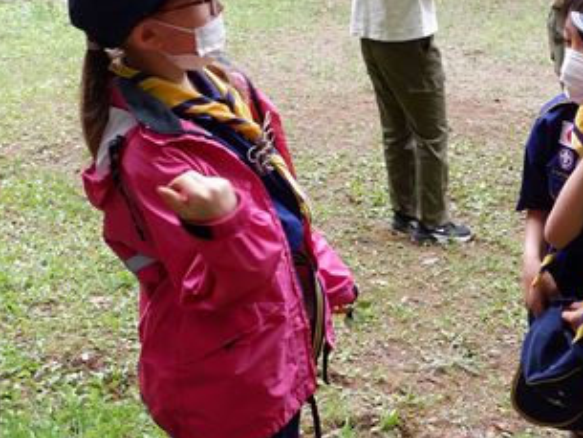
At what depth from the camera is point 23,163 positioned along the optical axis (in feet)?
21.1

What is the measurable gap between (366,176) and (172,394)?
409 cm

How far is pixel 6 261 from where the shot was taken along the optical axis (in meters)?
4.93

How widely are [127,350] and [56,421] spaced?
59 centimetres

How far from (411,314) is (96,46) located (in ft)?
8.58

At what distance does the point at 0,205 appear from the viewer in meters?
5.69

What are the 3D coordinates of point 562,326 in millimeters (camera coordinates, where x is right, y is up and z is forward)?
(652, -258, 2135)

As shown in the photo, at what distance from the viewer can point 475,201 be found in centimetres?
538

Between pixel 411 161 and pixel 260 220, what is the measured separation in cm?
326

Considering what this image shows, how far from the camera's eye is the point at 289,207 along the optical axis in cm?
202

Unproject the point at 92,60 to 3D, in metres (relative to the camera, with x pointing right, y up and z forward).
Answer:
(-0.41, 0.33, 1.96)

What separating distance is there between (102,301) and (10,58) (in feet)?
17.9

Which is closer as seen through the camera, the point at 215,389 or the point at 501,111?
the point at 215,389

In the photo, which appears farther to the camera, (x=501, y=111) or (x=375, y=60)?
(x=501, y=111)

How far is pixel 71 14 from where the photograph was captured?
187 centimetres

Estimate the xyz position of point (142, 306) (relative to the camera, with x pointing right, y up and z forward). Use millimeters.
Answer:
(-328, -196, 2074)

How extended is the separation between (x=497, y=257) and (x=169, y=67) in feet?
10.2

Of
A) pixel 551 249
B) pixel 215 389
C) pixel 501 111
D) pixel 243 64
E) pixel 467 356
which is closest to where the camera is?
pixel 215 389

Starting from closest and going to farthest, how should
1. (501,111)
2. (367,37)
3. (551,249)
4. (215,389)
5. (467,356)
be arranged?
(215,389), (551,249), (467,356), (367,37), (501,111)

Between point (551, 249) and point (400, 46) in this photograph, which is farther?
point (400, 46)

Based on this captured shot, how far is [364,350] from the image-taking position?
3.97 meters

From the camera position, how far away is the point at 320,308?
2106 millimetres

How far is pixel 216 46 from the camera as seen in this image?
197 cm
